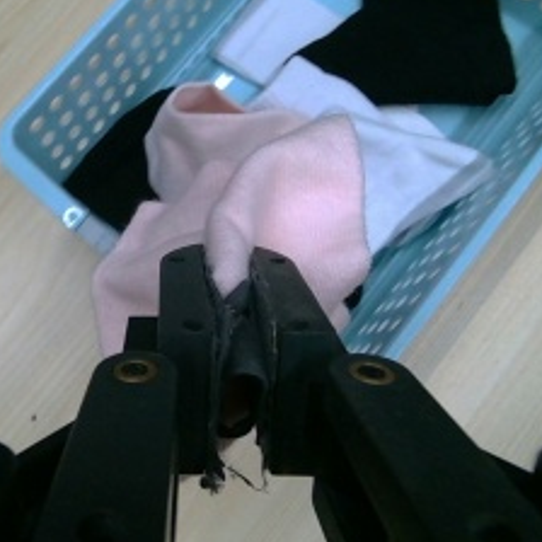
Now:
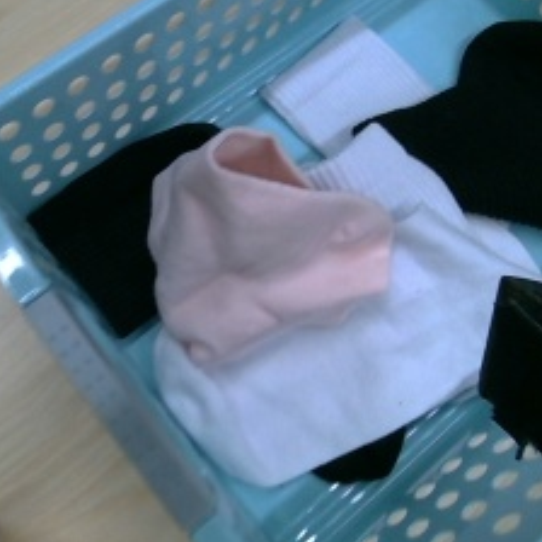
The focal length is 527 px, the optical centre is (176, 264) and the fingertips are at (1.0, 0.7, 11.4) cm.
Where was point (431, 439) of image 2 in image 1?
[388, 276]
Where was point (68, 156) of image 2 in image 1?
[80, 134]
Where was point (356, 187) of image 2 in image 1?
[288, 105]
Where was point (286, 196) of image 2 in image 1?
[229, 121]
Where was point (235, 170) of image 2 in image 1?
[190, 112]
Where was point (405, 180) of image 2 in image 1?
[323, 92]
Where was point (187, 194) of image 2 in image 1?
[164, 137]
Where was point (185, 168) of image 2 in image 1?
[158, 119]
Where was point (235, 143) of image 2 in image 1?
[186, 94]
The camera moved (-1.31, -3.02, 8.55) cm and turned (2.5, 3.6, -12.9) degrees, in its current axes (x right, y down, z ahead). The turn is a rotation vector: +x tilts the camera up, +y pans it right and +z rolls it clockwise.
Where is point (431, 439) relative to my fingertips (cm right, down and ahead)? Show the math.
Same point in image 1: (388, 276)
Lens distortion: small
Corrected for the turn = (388, 276) rotated by (-2.5, -3.6, 12.9) degrees = (341, 341)
Disparity in y = 341 - 439 = -98 px
Pixels from centre = 341 - 264 = 77 px
Depth = (focal length · move down - pixels from centre · move ahead) / disparity = (527 · (-3.02) - 77 · 8.55) / (-98) = (-1591.54 - 658.35) / (-98) = -2249.89 / (-98) = 23.0 cm
Right of the camera = (x - centre x) · depth / focal length = (431 - 176) · 23.0 / 527 = 11.1 cm
Down from the camera = (y - centre y) · depth / focal length = (439 - 264) · 23.0 / 527 = 7.6 cm
Offset = (right, down, depth) - fingertips = (11.1, 7.6, 23.0) - (1.0, 0.7, 11.4) = (10.1, 6.9, 11.6) cm
If I closed now, would that point be between the fingertips? no
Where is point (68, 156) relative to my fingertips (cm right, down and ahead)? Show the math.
Same point in image 1: (80, 134)
Lens distortion: small
Corrected for the turn = (80, 134) rotated by (-2.5, -3.6, 12.9) degrees = (76, 135)
Disparity in y = 135 - 156 = -21 px
Pixels from centre = 135 - 264 = -129 px
Depth = (focal length · move down - pixels from centre · move ahead) / disparity = (527 · (-3.02) - (-129) · 8.55) / (-21) = (-1591.54 - (-1102.95)) / (-21) = -488.59 / (-21) = 23.3 cm
Right of the camera = (x - centre x) · depth / focal length = (68 - 176) · 23.3 / 527 = -4.8 cm
Down from the camera = (y - centre y) · depth / focal length = (156 - 264) · 23.3 / 527 = -4.8 cm
Offset = (right, down, depth) - fingertips = (-4.8, -4.8, 23.3) - (1.0, 0.7, 11.4) = (-5.8, -5.5, 11.9) cm
If I closed now, would that point be between the fingertips? no
